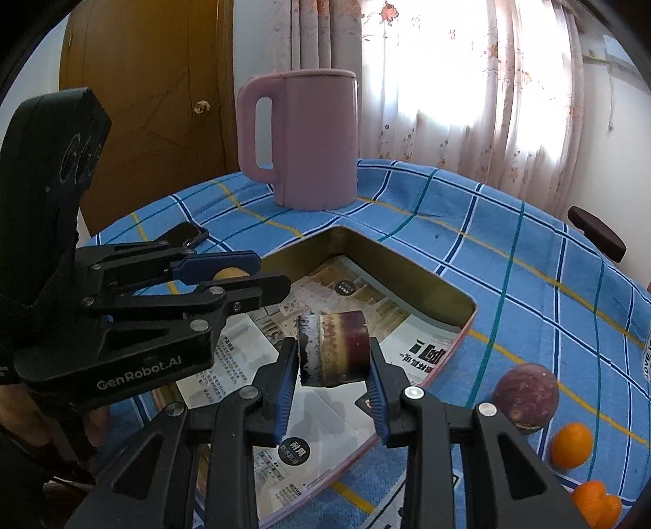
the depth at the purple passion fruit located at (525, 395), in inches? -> Estimated at 4 inches.
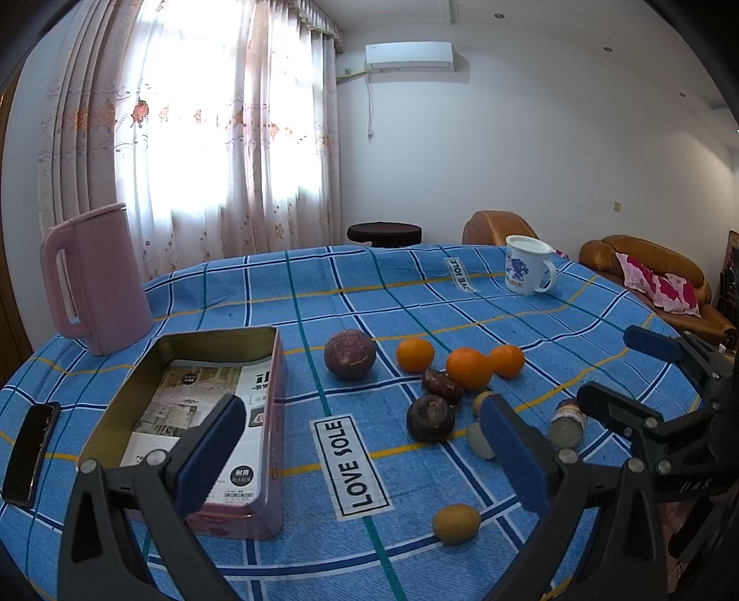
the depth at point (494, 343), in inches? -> Estimated at 13 inches.
